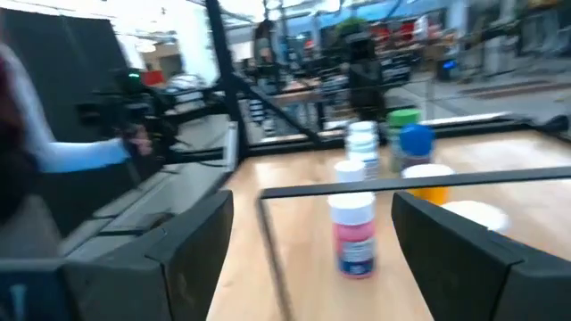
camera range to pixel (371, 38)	0.598 metres
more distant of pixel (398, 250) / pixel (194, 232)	pixel (398, 250)
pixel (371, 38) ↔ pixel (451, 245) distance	0.607 metres
